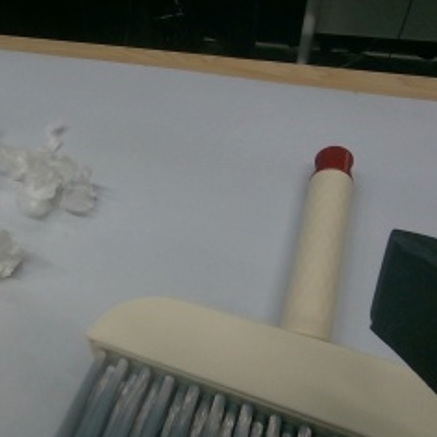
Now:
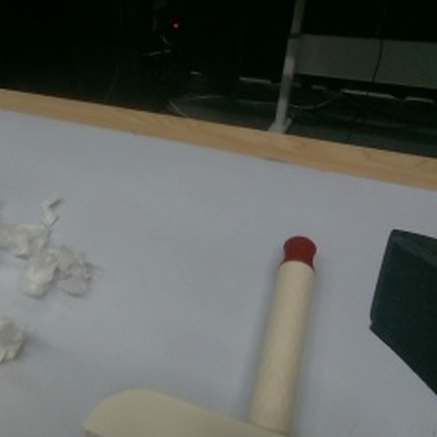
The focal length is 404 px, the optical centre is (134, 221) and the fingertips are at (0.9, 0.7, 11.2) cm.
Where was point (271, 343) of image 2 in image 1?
[305, 249]
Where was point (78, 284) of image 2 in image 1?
[83, 201]
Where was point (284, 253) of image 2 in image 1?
[318, 162]
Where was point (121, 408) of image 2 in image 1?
[130, 315]
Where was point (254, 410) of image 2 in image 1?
[288, 316]
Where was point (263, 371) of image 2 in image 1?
[297, 277]
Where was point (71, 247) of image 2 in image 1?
[75, 159]
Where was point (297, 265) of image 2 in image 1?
[332, 173]
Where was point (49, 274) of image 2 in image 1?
[50, 191]
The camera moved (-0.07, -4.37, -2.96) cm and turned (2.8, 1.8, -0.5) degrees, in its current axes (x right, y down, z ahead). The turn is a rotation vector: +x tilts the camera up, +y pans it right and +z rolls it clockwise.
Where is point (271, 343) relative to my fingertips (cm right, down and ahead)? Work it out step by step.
Same point in image 1: (305, 249)
Lens distortion: small
With the camera's turn undone = (305, 249) rotated by (-2.8, -1.8, 0.5) degrees = (291, 270)
Disparity in y = 270 - 343 = -73 px
Pixels from centre = 270 - 221 = 49 px
Depth = (focal length · move down - pixels from centre · move ahead) / disparity = (404 · (-4.37) - 49 · (-2.96)) / (-73) = (-1765.48 - (-145.04)) / (-73) = -1620.44 / (-73) = 22.2 cm
Right of the camera = (x - centre x) · depth / focal length = (271 - 134) · 22.2 / 404 = 7.5 cm
Down from the camera = (y - centre y) · depth / focal length = (343 - 221) · 22.2 / 404 = 6.7 cm
Offset = (right, down, depth) - fingertips = (7.5, 6.7, 22.2) - (0.9, 0.7, 11.2) = (6.6, 6.0, 11.0) cm
Between the fingers? no
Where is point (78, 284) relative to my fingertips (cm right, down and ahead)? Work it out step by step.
Same point in image 1: (83, 201)
Lens distortion: small
With the camera's turn undone = (83, 201) rotated by (-2.8, -1.8, 0.5) degrees = (70, 220)
Disparity in y = 220 - 284 = -64 px
Pixels from centre = 220 - 221 = -1 px
Depth = (focal length · move down - pixels from centre · move ahead) / disparity = (404 · (-4.37) - (-1) · (-2.96)) / (-64) = (-1765.48 - 2.96) / (-64) = -1768.44 / (-64) = 27.6 cm
Right of the camera = (x - centre x) · depth / focal length = (78 - 134) · 27.6 / 404 = -3.8 cm
Down from the camera = (y - centre y) · depth / focal length = (284 - 221) · 27.6 / 404 = 4.3 cm
Offset = (right, down, depth) - fingertips = (-3.8, 4.3, 27.6) - (0.9, 0.7, 11.2) = (-4.7, 3.6, 16.4) cm
Between the fingers? no
